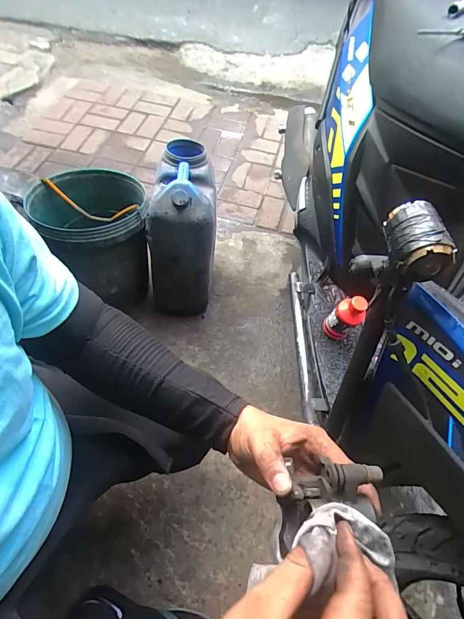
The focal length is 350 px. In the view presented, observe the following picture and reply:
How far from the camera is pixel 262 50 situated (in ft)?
7.844

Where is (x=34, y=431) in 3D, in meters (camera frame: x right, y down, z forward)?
(-0.193, 0.118, 0.336)

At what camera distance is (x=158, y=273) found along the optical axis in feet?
3.298

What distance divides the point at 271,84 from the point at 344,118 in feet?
5.665

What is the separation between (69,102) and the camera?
6.534ft

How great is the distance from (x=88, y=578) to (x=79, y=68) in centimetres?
263.8

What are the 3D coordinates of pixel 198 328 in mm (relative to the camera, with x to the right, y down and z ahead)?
(-107, 60, 1094)

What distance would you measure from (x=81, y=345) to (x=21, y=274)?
0.138m

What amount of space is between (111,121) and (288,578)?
2177 millimetres

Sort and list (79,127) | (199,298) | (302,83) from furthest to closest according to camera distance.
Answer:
(302,83), (79,127), (199,298)

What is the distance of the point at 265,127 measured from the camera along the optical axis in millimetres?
1930

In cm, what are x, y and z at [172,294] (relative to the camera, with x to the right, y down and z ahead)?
(-18.3, -4.6, 105.9)

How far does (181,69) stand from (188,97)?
38.0cm

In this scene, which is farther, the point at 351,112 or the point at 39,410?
the point at 351,112

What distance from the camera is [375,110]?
67.3 cm

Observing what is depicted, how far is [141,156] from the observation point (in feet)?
5.589

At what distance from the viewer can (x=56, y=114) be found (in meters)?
1.923

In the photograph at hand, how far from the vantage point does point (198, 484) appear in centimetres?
79.3

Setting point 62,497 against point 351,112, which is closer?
point 62,497

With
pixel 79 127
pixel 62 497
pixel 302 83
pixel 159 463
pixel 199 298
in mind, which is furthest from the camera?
pixel 302 83

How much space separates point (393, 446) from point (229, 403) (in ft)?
1.028

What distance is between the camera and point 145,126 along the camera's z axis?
6.187ft

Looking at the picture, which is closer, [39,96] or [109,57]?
[39,96]
